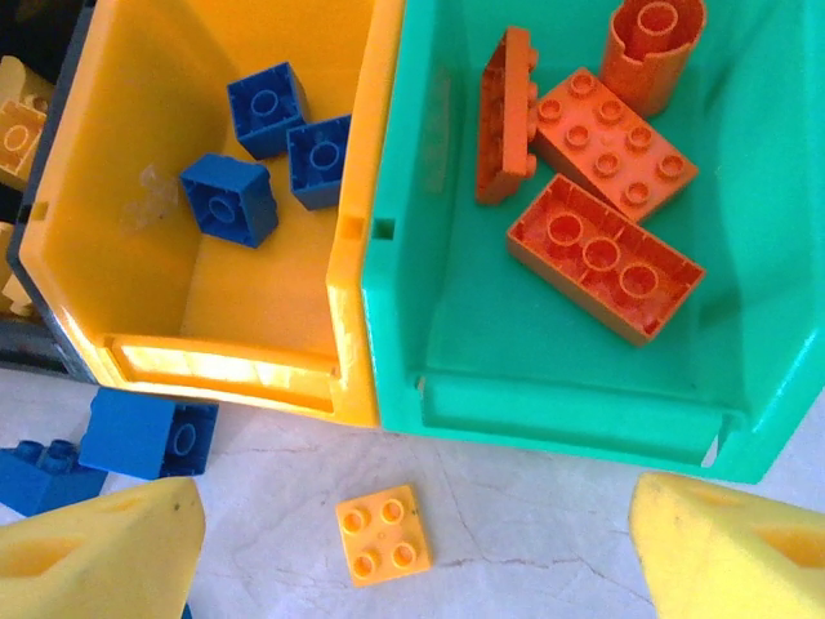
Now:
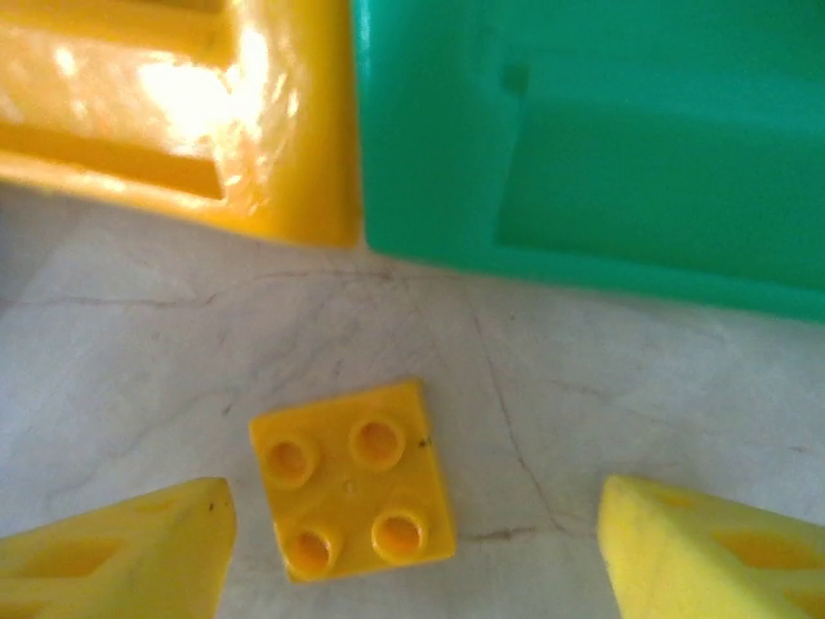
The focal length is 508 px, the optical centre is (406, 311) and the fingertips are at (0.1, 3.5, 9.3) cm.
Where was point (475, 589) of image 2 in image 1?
[445, 593]
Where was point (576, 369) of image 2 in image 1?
[486, 477]
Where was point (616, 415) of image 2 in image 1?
[507, 499]
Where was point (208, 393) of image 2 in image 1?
[314, 494]
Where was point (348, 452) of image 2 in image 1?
[380, 516]
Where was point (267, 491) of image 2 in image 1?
[343, 538]
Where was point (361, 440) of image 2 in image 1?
[385, 510]
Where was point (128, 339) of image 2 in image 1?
[277, 468]
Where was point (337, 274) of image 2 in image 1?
[375, 434]
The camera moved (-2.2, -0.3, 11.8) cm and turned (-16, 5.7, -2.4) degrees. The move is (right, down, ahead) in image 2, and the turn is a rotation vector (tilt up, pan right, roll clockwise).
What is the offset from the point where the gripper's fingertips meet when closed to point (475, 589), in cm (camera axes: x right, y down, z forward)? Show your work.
Match in image 1: (445, 593)
Lens distortion: small
Without the rotation = (445, 593) rotated by (16, -5.7, 2.4) degrees = (385, 428)
Shift in y = 428 - 589 = -161 px
Pixels from centre = 428 - 311 = 117 px
Depth = (focal length × move down - pixels from centre × move ahead) / shift = (508 × (-0.3) - 117 × 11.8) / (-161) = (-152.4 - 1380.6) / (-161) = -1533 / (-161) = 9.5 cm
Right of the camera = (x - centre x) × depth / focal length = (475 - 406) × 9.5 / 508 = 1.3 cm
Down from the camera = (y - centre y) × depth / focal length = (589 - 311) × 9.5 / 508 = 5.2 cm
Offset = (right, down, depth) - fingertips = (1.3, 5.2, 9.5) - (0.1, 3.5, 9.3) = (1.2, 1.7, 0.2) cm
Would closing now pinch that exact spot? maybe
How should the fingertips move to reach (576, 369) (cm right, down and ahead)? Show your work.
Match in image 1: (486, 477)
Lens distortion: small
Without the rotation = (486, 477) rotated by (16, -5.7, 2.4) degrees = (428, 331)
Shift in x = 428 - 576 = -148 px
Pixels from centre = 428 - 406 = 22 px
Depth = (focal length × move right - pixels from centre × move ahead) / shift = (508 × (-2.2) - 22 × 11.8) / (-148) = (-1117.6 - 259.6) / (-148) = -1377.2 / (-148) = 9.3 cm
Right of the camera = (x - centre x) × depth / focal length = (576 - 406) × 9.3 / 508 = 3.1 cm
Down from the camera = (y - centre y) × depth / focal length = (369 - 311) × 9.3 / 508 = 1.1 cm
Offset = (right, down, depth) - fingertips = (3.1, 1.1, 9.3) - (0.1, 3.5, 9.3) = (3.0, -2.4, 0.0) cm
Would closing now pinch that exact spot? no
